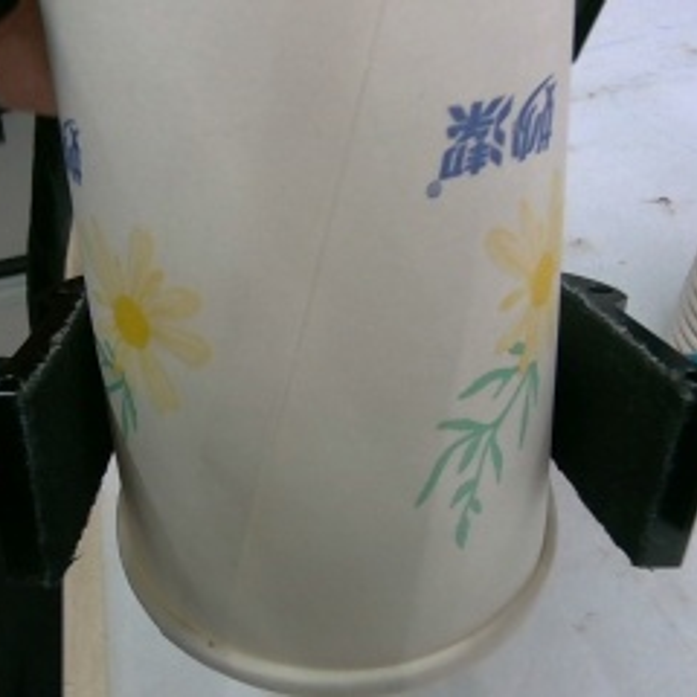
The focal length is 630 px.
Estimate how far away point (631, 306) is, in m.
0.236
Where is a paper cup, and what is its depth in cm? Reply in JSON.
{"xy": [318, 143], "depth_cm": 6.1}
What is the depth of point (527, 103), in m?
0.065
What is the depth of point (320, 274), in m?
0.066
